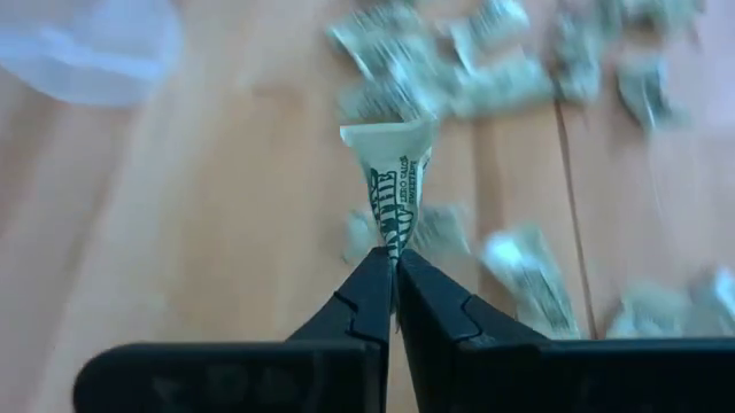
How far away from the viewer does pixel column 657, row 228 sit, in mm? 167
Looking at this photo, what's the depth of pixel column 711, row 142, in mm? 184
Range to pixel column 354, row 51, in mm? 203
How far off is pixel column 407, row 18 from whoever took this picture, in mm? 214
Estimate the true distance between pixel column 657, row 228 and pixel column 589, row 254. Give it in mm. 35
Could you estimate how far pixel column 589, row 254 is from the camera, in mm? 163
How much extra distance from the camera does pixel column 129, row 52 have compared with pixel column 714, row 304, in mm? 74
